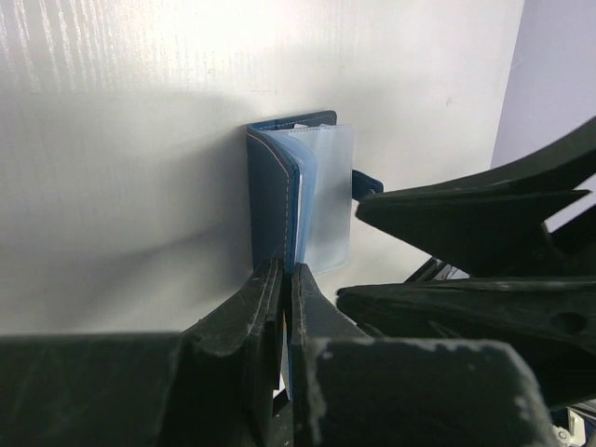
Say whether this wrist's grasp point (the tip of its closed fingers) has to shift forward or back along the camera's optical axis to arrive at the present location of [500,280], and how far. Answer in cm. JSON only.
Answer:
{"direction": "back", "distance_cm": 2.0}

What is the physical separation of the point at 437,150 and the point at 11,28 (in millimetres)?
390

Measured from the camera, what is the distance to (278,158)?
14.2 centimetres

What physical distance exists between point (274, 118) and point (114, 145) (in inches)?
3.53

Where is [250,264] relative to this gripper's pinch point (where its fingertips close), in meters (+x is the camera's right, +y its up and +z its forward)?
(-0.027, -0.008, 0.070)

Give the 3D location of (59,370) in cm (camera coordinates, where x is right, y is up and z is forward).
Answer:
(-2.1, -1.3, 3.1)

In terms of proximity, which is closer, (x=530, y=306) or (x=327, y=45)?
(x=530, y=306)

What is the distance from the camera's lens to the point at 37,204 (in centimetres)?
12.4

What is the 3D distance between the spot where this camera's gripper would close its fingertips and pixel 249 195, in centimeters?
6.7

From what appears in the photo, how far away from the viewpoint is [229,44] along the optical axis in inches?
6.57

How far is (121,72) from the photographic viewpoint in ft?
0.441

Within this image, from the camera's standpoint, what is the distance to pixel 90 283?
0.478 ft

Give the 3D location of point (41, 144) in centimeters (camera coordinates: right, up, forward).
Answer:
(-8.9, 2.6, 12.1)

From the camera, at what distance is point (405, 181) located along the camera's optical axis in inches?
14.37

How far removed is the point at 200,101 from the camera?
0.164 m

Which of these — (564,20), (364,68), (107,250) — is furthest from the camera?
(564,20)

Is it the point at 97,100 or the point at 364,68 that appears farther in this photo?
the point at 364,68

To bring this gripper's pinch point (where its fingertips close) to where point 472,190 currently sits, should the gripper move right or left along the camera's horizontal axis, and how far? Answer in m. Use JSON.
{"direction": "right", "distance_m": 0.085}

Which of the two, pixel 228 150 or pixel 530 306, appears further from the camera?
pixel 228 150

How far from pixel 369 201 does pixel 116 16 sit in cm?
13.7

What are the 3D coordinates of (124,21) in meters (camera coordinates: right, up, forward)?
(-0.066, 0.073, 0.130)

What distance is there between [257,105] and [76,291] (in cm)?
12.1

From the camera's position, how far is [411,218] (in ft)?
0.628

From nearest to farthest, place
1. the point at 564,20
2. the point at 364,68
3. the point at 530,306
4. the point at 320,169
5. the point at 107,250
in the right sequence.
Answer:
the point at 530,306, the point at 107,250, the point at 320,169, the point at 364,68, the point at 564,20

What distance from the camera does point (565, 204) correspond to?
0.531 ft

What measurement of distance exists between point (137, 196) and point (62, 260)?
3.7cm

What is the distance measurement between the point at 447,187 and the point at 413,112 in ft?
0.600
